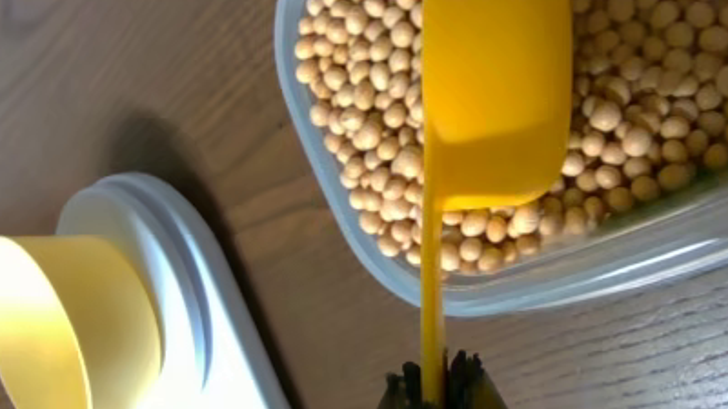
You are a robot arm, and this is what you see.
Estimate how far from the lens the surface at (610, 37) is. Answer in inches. Depth: 5.7 inches.
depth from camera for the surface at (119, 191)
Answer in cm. I'd estimate 33.6 centimetres.
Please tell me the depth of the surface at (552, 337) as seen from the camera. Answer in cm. 21.8 centimetres from the camera.
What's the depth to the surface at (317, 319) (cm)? Depth: 30.1 centimetres.
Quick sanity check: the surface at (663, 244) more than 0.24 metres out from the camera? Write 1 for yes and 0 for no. 0
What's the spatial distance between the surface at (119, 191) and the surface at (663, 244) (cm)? About 29.2 centimetres, straight-line.
